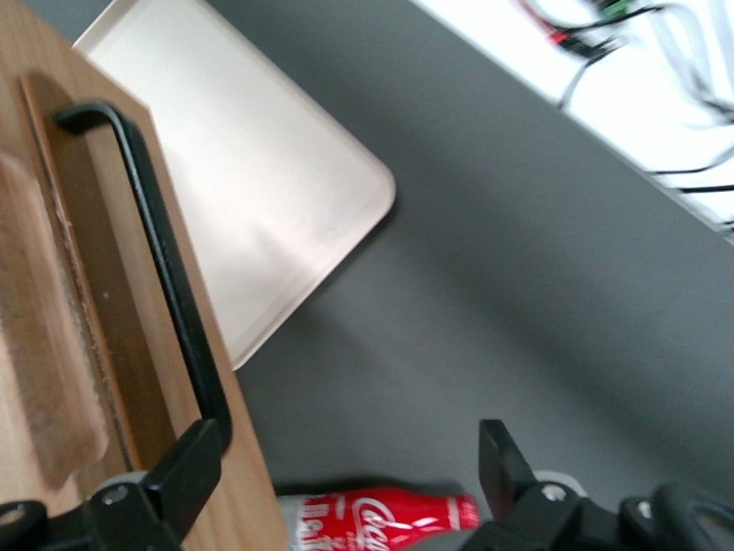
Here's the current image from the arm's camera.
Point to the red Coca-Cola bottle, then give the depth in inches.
(379, 520), 15.0 inches
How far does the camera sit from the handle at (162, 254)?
Around 7.2 inches
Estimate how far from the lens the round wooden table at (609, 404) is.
Not found
